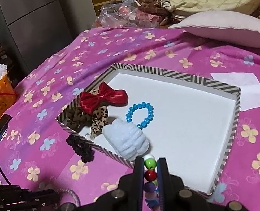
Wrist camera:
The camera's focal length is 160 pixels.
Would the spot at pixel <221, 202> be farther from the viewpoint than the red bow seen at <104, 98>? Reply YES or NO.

NO

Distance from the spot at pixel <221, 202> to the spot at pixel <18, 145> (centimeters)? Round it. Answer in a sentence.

Measured in 3D, the distance from the spot at pixel <18, 145> to the spot at pixel <221, 202> is 47 cm.

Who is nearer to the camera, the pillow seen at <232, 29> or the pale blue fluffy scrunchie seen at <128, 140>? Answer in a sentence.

Of the pillow seen at <232, 29> and the pale blue fluffy scrunchie seen at <128, 140>, the one in front from the camera's view is the pale blue fluffy scrunchie.

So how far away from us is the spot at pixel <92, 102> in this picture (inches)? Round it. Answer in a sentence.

The z-distance from the camera to the spot at pixel <92, 102> is 13 in.

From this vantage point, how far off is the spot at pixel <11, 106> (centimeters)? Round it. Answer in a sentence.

Looking through the camera, the spot at pixel <11, 106> is about 51 cm away.

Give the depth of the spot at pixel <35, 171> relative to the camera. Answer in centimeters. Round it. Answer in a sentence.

The spot at pixel <35, 171> appears at a camera distance of 29 cm.

